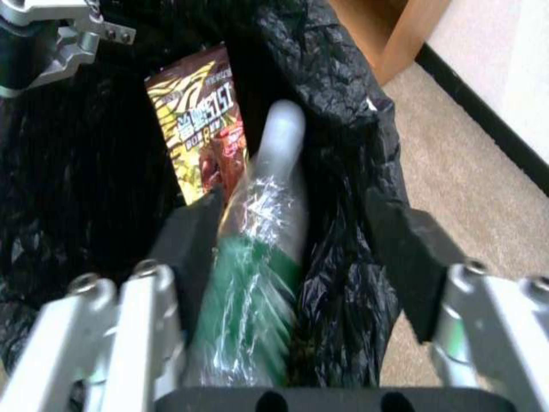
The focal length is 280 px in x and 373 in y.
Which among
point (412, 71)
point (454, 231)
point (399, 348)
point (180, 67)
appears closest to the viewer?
point (180, 67)

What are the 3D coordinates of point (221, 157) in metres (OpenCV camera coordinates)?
(-0.051, -0.036, 0.264)

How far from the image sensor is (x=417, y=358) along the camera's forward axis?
0.485m

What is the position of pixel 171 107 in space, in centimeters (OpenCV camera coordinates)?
(-9.2, -6.7, 24.7)

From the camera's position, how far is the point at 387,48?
67.4 centimetres

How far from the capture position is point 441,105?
0.869 m

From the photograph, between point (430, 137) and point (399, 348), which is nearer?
point (399, 348)

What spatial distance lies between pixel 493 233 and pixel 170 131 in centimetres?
77.0

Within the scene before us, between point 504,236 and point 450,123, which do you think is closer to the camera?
point 504,236

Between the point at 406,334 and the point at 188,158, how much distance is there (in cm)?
44.4

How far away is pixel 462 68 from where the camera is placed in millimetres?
854

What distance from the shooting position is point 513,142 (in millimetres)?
832

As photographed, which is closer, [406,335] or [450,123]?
[406,335]

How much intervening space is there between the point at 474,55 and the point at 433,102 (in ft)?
0.460

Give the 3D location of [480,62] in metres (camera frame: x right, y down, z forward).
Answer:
(0.603, -0.323, 0.818)

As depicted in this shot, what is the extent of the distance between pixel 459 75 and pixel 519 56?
0.143 m

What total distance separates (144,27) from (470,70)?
952 mm

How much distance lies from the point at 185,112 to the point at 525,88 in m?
0.950

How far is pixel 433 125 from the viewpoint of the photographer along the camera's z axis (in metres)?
0.807

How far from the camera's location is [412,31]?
28.11 inches

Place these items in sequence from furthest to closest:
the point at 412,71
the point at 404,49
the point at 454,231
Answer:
the point at 412,71 → the point at 404,49 → the point at 454,231

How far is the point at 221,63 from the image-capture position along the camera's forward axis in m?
0.249

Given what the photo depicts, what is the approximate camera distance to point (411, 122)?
78.4 centimetres
